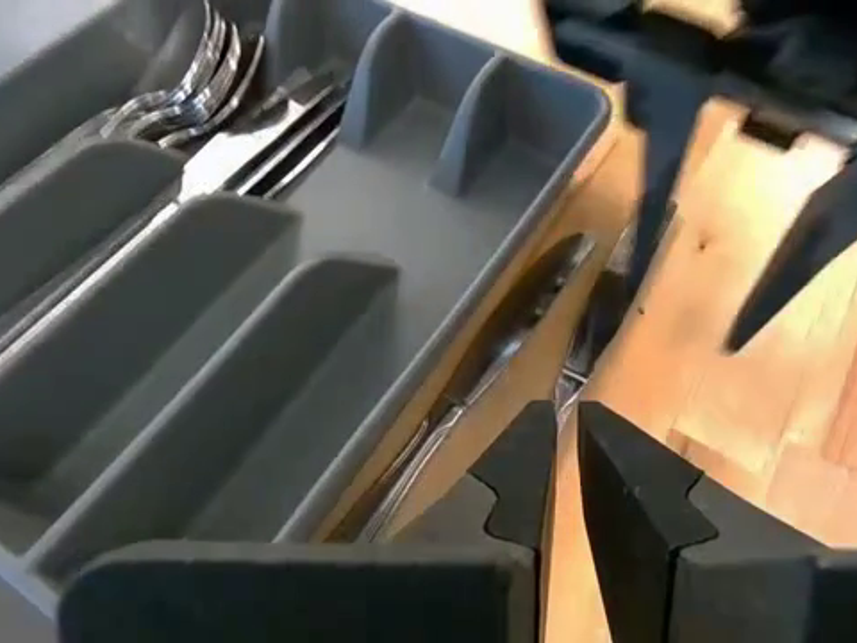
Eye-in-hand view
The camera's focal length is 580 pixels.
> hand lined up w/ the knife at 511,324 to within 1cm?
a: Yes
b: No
b
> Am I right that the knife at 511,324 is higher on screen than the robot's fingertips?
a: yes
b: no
a
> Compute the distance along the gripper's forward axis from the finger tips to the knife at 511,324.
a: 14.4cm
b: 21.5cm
a
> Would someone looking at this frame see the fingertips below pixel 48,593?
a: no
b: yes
a
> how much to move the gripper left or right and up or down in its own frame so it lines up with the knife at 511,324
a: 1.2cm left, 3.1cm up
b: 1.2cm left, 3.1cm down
b
